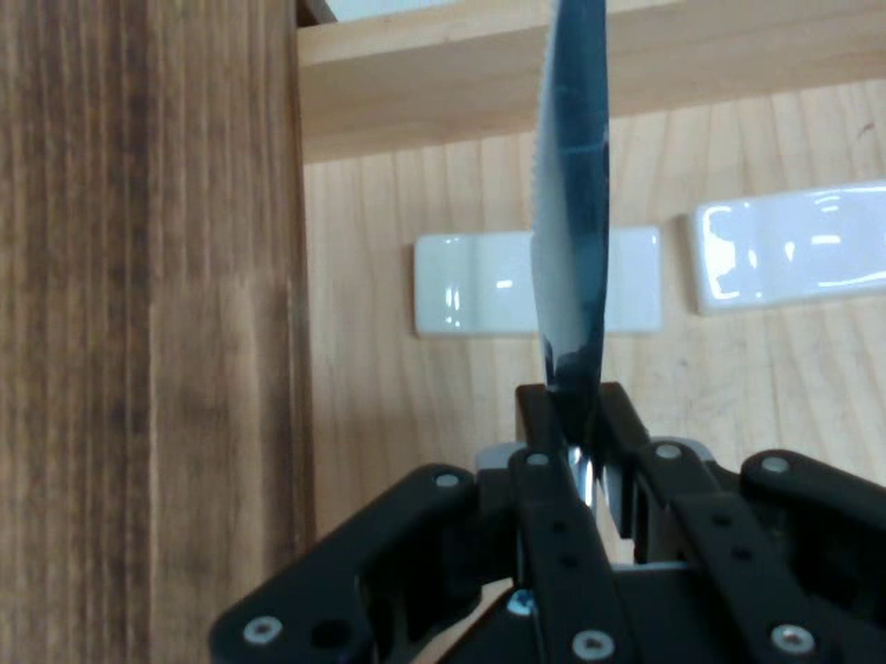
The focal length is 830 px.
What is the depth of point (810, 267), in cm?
33.2
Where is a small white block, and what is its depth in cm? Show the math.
Location: (795, 245)
Endpoints: (785, 192), (799, 301)
Size in the image = √((799 - 785)² + (301 - 192)²) = 110 px
Physical size ≈ 4.3 cm
Distance from the camera = focal length · physical size / size in the image = 830 · 4.3 / 110 = 32.4 cm
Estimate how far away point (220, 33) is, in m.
0.29
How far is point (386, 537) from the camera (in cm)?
12.5
